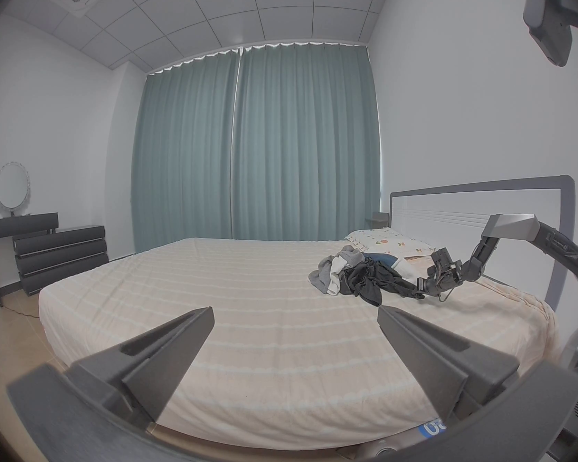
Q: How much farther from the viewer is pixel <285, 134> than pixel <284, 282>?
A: 1.07 metres.
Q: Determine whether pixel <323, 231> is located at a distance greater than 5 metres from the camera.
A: Nope.
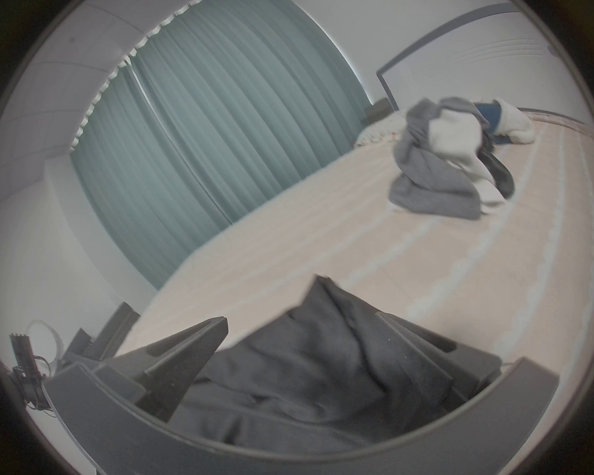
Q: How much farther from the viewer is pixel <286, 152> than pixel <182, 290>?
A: 0.72 metres.
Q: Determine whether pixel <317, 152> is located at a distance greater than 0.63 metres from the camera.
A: Yep.
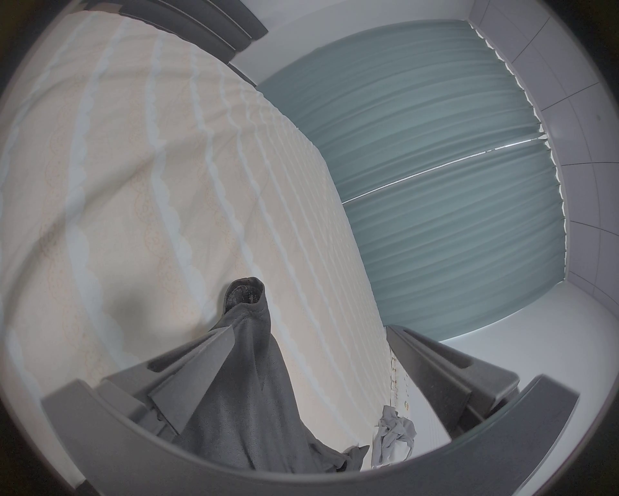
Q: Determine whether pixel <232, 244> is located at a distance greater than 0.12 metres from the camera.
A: Yep.
